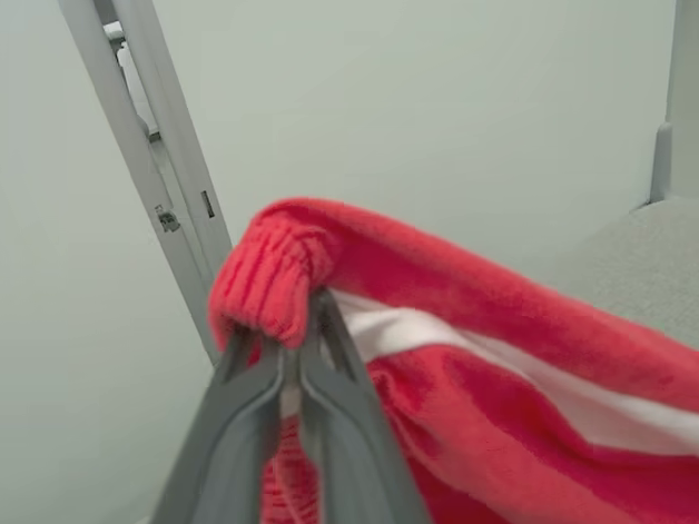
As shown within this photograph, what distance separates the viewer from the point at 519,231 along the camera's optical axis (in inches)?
38.33

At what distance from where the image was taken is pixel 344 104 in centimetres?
69.7

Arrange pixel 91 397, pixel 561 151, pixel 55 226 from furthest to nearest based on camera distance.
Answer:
pixel 561 151 > pixel 91 397 > pixel 55 226

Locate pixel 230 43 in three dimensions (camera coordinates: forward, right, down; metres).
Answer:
(0.590, -0.130, -0.241)

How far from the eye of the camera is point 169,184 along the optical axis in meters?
0.61

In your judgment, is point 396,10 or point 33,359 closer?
point 33,359

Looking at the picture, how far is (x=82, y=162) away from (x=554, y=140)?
0.74 m

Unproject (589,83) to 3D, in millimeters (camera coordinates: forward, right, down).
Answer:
(954, 391, -293)

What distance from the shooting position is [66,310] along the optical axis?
582 mm

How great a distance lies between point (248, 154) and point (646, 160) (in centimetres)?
84.1

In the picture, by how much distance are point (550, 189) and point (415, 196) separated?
0.985ft

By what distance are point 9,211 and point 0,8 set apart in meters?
0.19

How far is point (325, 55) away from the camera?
66.0cm

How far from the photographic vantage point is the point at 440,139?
80.6cm

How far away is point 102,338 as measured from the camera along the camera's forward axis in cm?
61.8

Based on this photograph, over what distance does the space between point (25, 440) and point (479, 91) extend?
766mm

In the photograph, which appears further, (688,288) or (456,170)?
(456,170)

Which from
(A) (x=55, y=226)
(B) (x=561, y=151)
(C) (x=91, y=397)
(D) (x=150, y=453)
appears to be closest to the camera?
(A) (x=55, y=226)

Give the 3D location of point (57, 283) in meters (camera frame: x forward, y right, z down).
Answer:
(0.567, -0.324, 0.023)

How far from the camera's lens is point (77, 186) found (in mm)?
549

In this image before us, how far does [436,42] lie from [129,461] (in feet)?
2.28

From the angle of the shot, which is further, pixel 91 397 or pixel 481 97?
pixel 481 97

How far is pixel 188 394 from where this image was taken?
0.71 metres
